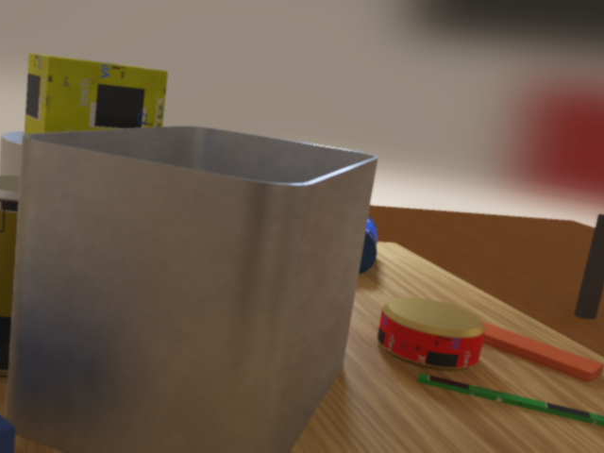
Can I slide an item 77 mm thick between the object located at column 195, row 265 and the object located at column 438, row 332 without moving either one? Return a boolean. False
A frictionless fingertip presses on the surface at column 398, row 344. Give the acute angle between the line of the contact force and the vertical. 90 degrees.
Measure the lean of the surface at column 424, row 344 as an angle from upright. 0 degrees.
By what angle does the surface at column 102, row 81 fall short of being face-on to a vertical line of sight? 90 degrees.
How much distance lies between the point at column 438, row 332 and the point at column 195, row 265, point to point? 284 mm.
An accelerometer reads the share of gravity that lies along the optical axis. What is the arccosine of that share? 78 degrees.
